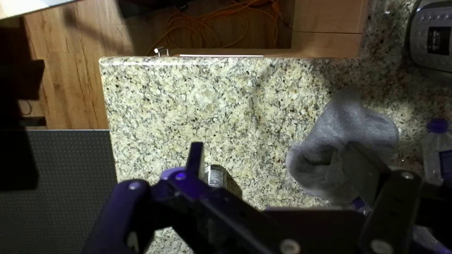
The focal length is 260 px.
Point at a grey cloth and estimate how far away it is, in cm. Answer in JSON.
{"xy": [349, 122], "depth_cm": 51.1}
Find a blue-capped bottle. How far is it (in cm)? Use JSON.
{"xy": [436, 142], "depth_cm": 57.8}
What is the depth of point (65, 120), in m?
1.488
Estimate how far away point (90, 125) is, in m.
1.498
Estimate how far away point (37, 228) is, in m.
1.739
